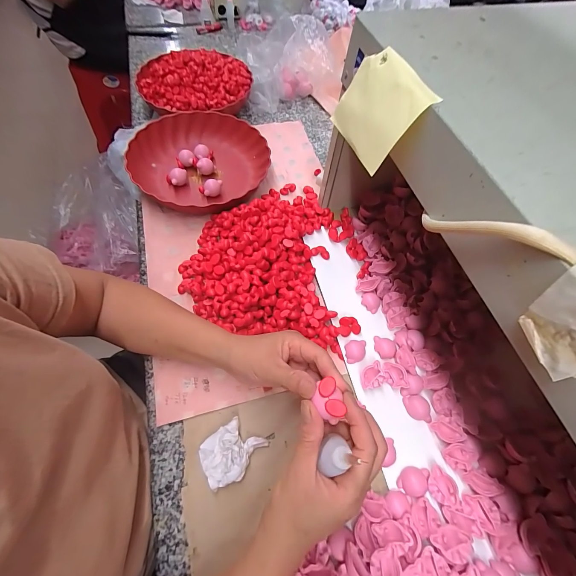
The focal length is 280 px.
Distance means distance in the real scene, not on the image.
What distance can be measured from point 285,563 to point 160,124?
681 millimetres

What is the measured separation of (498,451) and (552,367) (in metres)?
0.242

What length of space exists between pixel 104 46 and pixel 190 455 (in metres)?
1.443

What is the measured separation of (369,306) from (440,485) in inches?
8.72

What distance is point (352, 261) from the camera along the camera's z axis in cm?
45.6

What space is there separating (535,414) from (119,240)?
118.3 cm

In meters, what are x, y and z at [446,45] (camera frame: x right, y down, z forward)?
(0.141, -0.215, 0.253)

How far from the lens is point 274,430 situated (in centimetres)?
35.0

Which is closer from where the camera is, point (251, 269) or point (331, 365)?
point (331, 365)

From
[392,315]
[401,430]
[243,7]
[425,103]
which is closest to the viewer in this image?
[425,103]

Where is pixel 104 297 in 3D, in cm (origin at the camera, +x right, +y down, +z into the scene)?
(-22.5, 1.2, 34.8)

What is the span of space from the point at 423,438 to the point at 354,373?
0.353 feet

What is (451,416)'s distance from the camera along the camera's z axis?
1.134ft

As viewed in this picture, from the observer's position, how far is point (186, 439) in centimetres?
34.2

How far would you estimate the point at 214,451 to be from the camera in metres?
0.332

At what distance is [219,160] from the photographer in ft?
1.915

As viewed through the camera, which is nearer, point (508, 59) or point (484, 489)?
point (508, 59)

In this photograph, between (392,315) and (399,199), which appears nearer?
(392,315)

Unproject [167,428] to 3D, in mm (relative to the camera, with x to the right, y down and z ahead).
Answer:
(-147, 171, 346)

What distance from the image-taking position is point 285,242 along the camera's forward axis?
43.3cm

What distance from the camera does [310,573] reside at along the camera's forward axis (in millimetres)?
279

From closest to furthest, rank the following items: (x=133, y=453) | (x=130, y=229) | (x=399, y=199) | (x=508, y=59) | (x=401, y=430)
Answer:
(x=508, y=59) < (x=133, y=453) < (x=401, y=430) < (x=399, y=199) < (x=130, y=229)

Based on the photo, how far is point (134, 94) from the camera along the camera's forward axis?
667 millimetres
